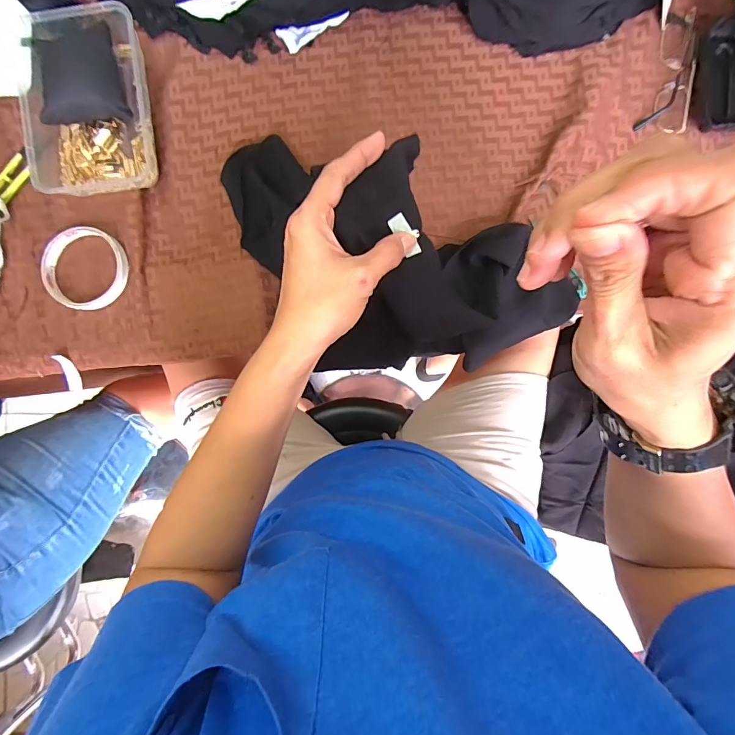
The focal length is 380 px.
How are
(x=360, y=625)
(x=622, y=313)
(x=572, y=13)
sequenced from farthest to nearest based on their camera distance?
(x=572, y=13), (x=360, y=625), (x=622, y=313)

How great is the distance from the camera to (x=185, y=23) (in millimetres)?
394

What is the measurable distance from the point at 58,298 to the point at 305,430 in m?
0.326

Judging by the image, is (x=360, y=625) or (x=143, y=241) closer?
(x=360, y=625)

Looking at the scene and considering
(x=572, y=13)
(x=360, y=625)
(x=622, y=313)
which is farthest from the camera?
(x=572, y=13)

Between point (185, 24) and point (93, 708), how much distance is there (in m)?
0.564

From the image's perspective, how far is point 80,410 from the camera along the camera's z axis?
0.605 metres

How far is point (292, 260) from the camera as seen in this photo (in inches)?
10.06

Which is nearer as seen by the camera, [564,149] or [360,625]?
[360,625]

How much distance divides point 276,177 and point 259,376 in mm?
252

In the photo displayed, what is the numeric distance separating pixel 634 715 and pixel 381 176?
0.336m

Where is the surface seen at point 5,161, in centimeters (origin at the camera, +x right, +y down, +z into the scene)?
(-38.6, -21.9, 41.0)

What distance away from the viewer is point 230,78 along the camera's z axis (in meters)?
0.421

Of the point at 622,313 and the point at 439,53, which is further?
the point at 439,53

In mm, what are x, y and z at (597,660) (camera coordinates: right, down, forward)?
(119, 151, 198)

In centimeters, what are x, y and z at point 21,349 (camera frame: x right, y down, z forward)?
(-36.6, -1.9, 40.5)

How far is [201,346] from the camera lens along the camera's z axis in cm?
41.0

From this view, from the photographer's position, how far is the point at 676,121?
412 mm

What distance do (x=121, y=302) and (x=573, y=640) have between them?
1.548 ft

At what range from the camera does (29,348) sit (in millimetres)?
402

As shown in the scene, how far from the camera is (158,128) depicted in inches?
16.31

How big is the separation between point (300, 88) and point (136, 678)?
52.8 centimetres

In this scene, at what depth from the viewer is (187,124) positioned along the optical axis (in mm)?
420
